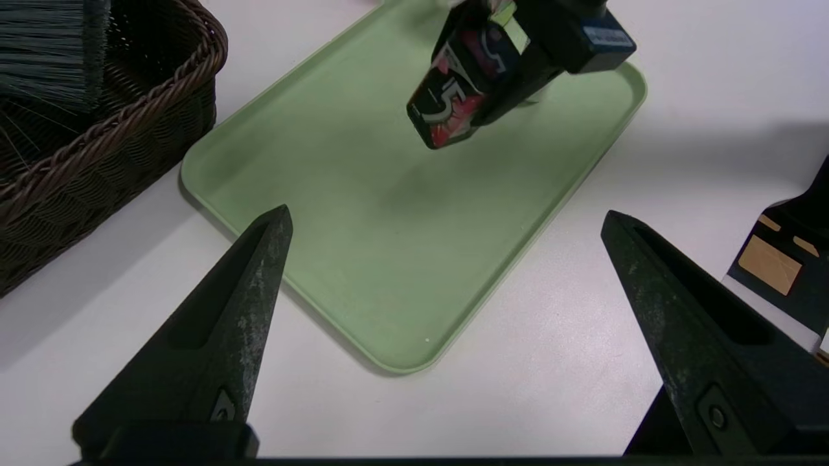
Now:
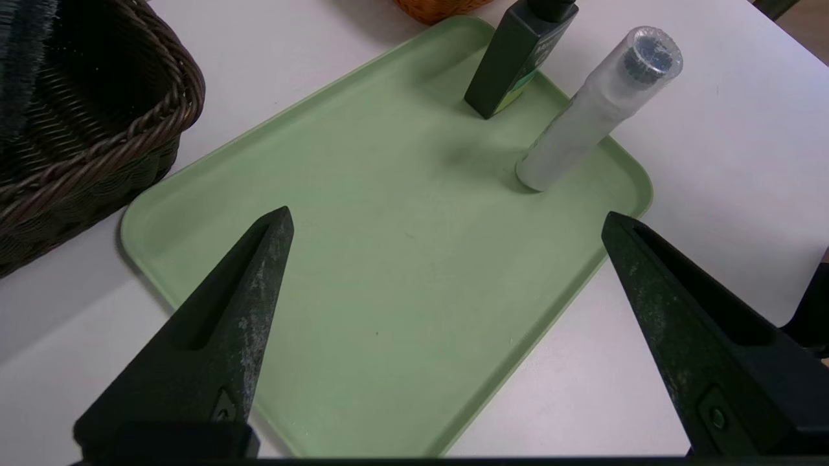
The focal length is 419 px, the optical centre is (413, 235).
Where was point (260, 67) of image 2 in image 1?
[275, 36]
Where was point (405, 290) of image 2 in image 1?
[418, 197]
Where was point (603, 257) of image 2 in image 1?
[602, 150]
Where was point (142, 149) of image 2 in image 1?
[187, 89]
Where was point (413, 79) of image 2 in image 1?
[407, 24]
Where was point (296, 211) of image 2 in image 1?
[319, 145]
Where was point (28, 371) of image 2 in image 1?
[131, 286]
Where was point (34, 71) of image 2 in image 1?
[103, 51]
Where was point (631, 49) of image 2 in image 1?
out of view
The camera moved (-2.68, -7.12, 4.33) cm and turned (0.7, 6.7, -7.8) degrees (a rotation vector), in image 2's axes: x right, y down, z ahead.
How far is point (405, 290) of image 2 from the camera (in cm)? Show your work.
Match in image 1: (418, 197)
Lens distortion: small
Without the rotation = (418, 197) rotated by (-0.7, -6.7, 7.8) degrees = (374, 200)
Parallax in y = 200 − 290 = -90 px
Pixels from centre = 200 − 235 = -35 px
Depth = (focal length × move down − pixels from centre × move ahead) / parallax = (419 × (-7.12) − (-35) × 4.33) / (-90) = (-2983.28 − (-151.55)) / (-90) = -2831.73 / (-90) = 31.5 cm
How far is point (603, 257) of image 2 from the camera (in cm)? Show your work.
Match in image 1: (602, 150)
Lens distortion: small
Without the rotation = (602, 150) rotated by (-0.7, -6.7, 7.8) degrees = (554, 181)
Parallax in y = 181 − 257 = -76 px
Pixels from centre = 181 − 235 = -54 px
Depth = (focal length × move down − pixels from centre × move ahead) / parallax = (419 × (-7.12) − (-54) × 4.33) / (-76) = (-2983.28 − (-233.82)) / (-76) = -2749.46 / (-76) = 36.2 cm
